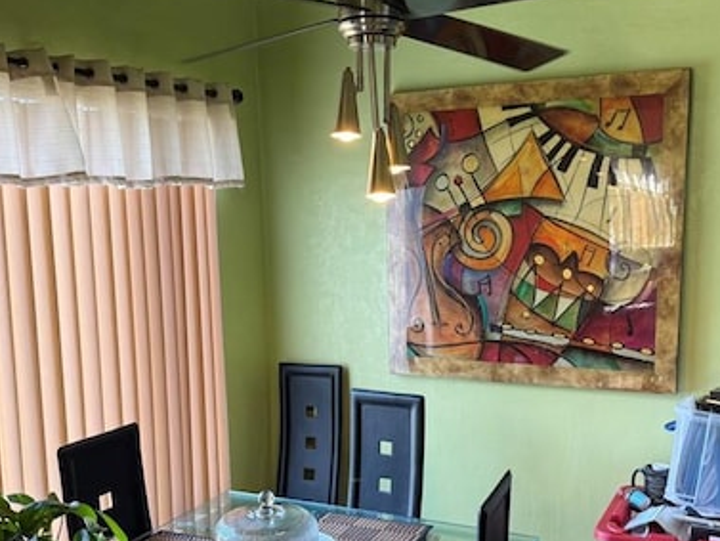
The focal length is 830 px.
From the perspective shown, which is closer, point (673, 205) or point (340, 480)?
point (673, 205)

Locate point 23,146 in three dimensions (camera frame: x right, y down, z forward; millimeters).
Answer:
(-918, -335, 2311)

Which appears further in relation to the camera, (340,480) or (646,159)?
(340,480)

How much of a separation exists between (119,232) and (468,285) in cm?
126

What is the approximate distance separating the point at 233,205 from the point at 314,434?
0.97m

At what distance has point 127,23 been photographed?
111 inches

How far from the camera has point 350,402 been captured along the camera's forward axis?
11.0 ft

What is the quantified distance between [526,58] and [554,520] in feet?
5.90

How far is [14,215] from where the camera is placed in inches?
94.5

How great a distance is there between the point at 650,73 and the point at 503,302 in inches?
35.8

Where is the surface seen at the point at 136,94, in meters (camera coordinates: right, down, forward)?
(-0.71, -0.55, 2.69)

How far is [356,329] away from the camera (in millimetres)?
3367

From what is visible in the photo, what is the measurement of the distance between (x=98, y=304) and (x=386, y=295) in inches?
44.2

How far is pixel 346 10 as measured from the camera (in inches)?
65.8

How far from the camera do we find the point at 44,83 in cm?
236

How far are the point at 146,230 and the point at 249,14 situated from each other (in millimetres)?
1104

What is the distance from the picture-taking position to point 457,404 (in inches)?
125

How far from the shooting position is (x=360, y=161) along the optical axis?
333cm

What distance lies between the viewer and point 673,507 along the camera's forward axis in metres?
2.45

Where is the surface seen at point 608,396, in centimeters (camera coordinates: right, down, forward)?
(88, 45, 290)
